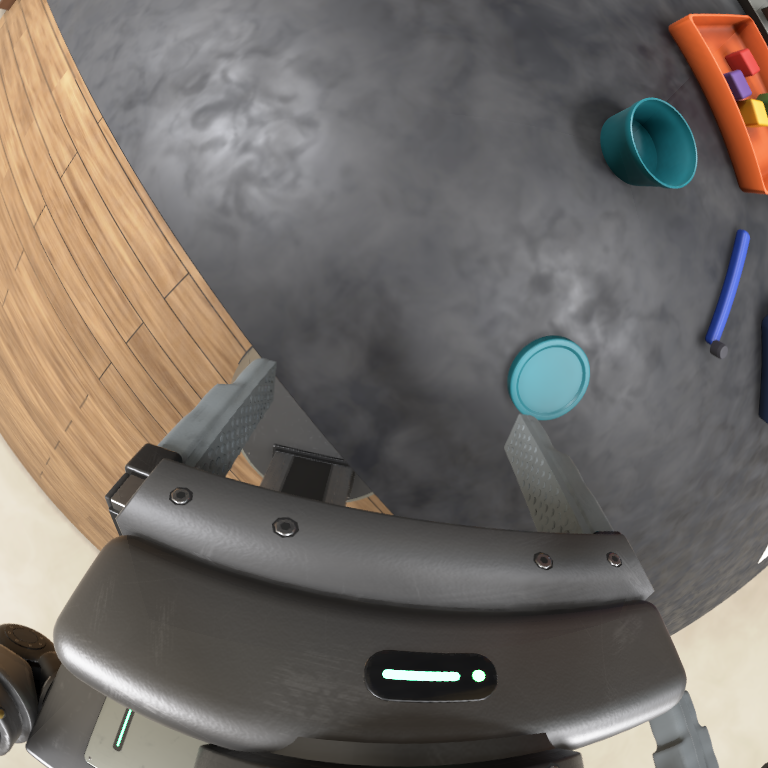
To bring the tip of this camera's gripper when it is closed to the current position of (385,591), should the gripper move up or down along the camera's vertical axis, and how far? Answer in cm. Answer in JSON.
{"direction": "down", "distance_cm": 2.2}

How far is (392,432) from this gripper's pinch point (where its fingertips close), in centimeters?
13.3

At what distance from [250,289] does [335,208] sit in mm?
85

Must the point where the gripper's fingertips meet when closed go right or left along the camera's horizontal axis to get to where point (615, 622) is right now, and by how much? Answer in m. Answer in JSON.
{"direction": "right", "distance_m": 0.037}

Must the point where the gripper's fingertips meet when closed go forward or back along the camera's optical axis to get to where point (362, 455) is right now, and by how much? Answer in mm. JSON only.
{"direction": "forward", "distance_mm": 141}

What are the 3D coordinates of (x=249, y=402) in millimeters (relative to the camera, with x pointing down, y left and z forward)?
(7, 48, 118)

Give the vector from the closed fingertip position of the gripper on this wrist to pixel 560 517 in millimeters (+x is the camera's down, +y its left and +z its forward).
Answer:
(34, -53, -53)

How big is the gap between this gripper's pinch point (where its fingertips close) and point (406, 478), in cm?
16.8

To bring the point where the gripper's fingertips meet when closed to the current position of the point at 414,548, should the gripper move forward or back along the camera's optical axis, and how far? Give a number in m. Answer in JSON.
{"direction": "back", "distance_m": 0.095}

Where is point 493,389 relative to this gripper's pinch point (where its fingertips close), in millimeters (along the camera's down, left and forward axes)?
(-6, -79, 110)

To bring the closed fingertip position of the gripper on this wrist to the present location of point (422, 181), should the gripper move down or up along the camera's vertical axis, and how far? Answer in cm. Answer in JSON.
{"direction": "up", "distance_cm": 14.2}

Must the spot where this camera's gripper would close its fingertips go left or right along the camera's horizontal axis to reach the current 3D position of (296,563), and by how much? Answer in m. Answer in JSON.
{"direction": "left", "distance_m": 0.020}

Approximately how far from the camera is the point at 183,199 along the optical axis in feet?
0.669

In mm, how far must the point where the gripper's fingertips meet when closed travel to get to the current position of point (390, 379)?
110

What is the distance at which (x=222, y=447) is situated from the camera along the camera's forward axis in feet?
0.317

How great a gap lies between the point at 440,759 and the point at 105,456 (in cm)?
192.4

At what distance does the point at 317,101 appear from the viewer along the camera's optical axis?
0.575ft

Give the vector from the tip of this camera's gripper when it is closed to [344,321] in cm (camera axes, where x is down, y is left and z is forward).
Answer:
(-5.5, 3.4, 9.1)

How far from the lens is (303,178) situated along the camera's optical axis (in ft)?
0.656

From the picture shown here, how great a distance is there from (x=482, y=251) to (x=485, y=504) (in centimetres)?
23.1
